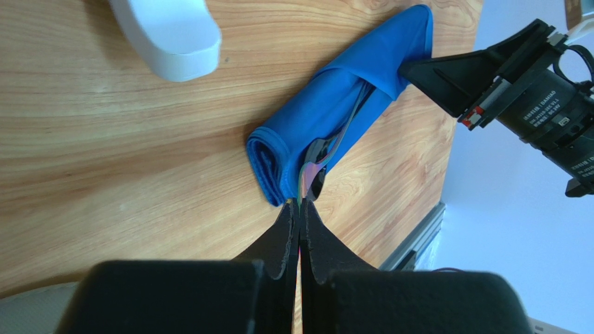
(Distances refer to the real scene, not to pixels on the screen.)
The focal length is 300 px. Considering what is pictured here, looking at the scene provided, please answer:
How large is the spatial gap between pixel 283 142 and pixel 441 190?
58.7 centimetres

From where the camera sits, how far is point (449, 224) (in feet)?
2.46

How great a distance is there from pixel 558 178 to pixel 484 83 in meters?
0.46

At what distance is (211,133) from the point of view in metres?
0.17

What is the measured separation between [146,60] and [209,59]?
2.3 centimetres

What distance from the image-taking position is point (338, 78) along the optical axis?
0.751 feet

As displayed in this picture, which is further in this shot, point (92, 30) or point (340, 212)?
point (340, 212)

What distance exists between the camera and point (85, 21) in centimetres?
11.5

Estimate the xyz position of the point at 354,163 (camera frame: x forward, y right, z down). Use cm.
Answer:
(31.7, 5.6, -0.7)

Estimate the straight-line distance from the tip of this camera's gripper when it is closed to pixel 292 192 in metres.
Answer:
0.07

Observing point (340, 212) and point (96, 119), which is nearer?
point (96, 119)

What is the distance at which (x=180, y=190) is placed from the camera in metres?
0.17

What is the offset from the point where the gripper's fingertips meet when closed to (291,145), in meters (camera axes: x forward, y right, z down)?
(0.047, -0.006, -0.035)

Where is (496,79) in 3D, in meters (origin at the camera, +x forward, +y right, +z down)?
(0.261, 0.171, -0.079)

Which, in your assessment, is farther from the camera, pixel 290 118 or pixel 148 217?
pixel 290 118

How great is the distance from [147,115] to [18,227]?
0.07m

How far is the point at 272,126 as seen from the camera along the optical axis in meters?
0.19

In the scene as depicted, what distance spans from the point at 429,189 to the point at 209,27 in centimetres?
56.1

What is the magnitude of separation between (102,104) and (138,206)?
0.171 ft

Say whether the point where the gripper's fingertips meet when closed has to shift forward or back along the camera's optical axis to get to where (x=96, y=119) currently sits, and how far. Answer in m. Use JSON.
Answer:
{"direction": "back", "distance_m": 0.023}

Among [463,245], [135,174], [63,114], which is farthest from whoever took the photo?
[463,245]

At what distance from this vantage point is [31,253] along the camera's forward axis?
12.1 cm

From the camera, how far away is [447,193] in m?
0.72

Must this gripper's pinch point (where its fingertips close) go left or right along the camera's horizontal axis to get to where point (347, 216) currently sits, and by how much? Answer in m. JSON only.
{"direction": "right", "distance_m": 0.053}

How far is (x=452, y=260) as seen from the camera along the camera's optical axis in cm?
77.9

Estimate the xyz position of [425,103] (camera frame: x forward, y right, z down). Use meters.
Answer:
(0.441, 0.182, -0.098)

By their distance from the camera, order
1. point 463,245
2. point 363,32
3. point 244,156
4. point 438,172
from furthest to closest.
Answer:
1. point 463,245
2. point 438,172
3. point 363,32
4. point 244,156
